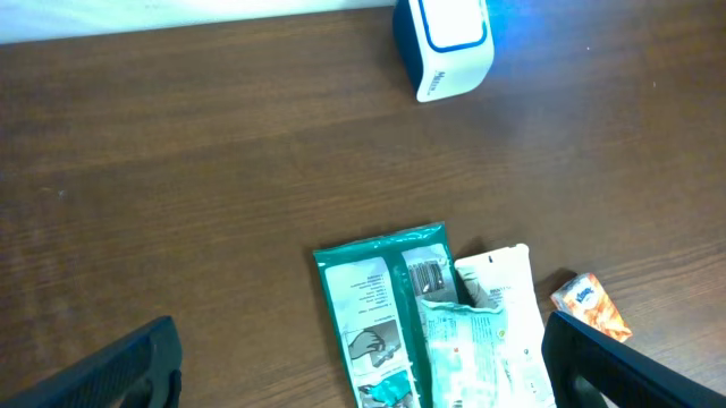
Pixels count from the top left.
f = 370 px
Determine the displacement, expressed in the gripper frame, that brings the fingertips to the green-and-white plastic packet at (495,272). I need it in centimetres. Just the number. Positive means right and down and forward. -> [13.4, 15.5, 23.6]
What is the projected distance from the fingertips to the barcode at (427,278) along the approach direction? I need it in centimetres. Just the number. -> 23.3
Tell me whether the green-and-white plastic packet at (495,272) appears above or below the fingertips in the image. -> above
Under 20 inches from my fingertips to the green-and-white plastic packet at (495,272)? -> yes
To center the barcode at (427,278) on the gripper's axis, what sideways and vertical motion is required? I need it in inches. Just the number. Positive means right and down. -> [2.5, 6.3]
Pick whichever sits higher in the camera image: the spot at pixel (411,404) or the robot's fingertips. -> the robot's fingertips
